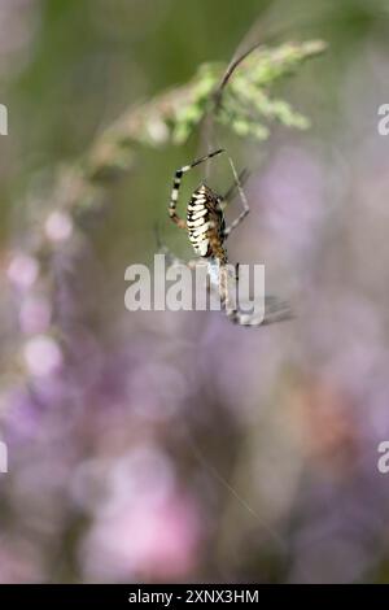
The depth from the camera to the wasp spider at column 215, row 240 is 20.3 centimetres.
